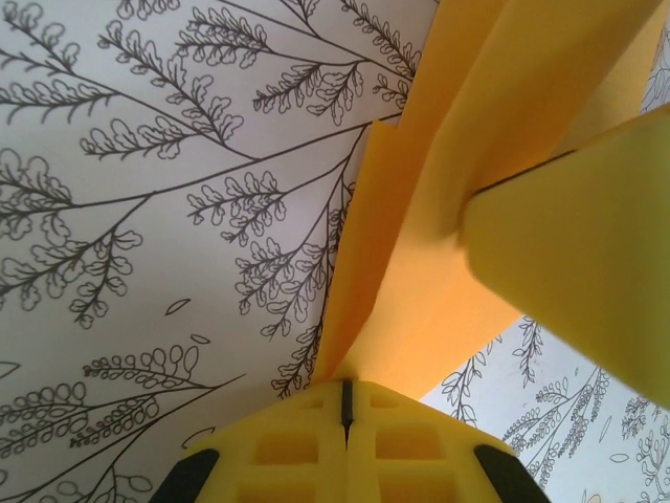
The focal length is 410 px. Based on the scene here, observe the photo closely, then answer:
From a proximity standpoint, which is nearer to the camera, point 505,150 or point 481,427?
point 505,150

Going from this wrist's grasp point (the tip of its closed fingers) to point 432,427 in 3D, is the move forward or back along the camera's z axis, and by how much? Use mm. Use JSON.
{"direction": "back", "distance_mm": 24}

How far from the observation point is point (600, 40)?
3.28 inches

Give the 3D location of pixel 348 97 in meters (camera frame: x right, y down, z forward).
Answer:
(0.002, -0.034, 0.090)

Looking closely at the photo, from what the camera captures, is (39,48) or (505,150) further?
(505,150)

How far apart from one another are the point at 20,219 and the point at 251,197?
0.038m

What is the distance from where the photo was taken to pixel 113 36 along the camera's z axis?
6.9 cm

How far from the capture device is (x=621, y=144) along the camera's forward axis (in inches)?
1.90

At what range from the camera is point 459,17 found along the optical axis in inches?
3.75

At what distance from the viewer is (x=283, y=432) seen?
0.070 meters

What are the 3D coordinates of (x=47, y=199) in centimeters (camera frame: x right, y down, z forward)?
(-4.8, -0.9, 6.6)

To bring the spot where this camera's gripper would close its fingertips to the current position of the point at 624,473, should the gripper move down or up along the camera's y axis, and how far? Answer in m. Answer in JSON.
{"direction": "down", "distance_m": 0.054}

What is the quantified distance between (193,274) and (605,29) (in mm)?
97

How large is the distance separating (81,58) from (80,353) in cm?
5.0

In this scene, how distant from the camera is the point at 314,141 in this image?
0.087 meters

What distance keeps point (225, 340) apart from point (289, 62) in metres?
0.058

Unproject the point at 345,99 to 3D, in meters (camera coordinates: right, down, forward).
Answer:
(0.002, -0.034, 0.090)

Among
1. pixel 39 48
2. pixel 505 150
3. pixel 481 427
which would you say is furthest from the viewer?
pixel 481 427

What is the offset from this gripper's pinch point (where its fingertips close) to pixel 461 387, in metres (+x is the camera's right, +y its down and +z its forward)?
(0.033, 0.004, 0.021)

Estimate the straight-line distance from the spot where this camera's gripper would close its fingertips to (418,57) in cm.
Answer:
8.3

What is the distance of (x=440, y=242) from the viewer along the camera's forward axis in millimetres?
89

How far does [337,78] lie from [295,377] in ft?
0.217

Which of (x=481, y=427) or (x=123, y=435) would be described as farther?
(x=481, y=427)

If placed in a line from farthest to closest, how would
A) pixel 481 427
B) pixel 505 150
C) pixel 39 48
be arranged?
pixel 481 427
pixel 505 150
pixel 39 48

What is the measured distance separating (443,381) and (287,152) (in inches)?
2.87

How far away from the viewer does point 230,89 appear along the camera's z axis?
7.8 cm

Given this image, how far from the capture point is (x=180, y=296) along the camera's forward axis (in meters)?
0.077
